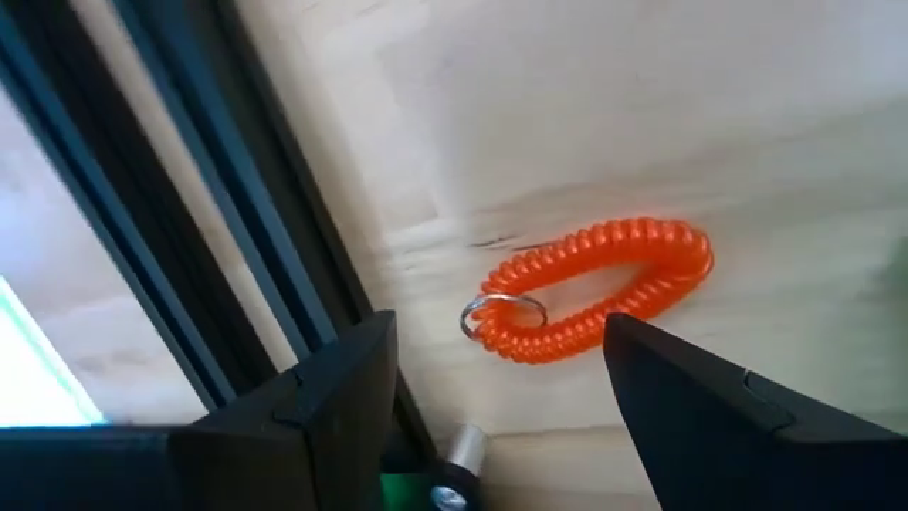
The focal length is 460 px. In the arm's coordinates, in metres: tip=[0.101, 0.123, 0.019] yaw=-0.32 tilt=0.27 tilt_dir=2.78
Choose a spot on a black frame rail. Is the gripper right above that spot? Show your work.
Black frame rail: pixel (54, 75)
Going straight down, the gripper lands at: (512, 304)
Gap right in the image ≈ -0.134 m
Gap up in the image ≈ 0.061 m
Image right, in the arm's axes = (cos(yaw), sin(yaw)) = (cos(-0.32), sin(-0.32)) = (0.949, -0.315)
Image up, in the arm's axes = (-sin(yaw), cos(yaw)) = (0.315, 0.949)
Move = gap right × image right + gap up × image up = -0.134 × (0.949, -0.315) + 0.061 × (0.315, 0.949) = (-0.108, 0.100) m
New position = tip + move = (0.101, 0.123) + (-0.108, 0.100) = (-0.007, 0.223) m
Distance to move = √((-0.108)² + 0.100²) = 0.147 m
Lined up (within 0.02 m)? 0.147 ≥ 0.02, so no
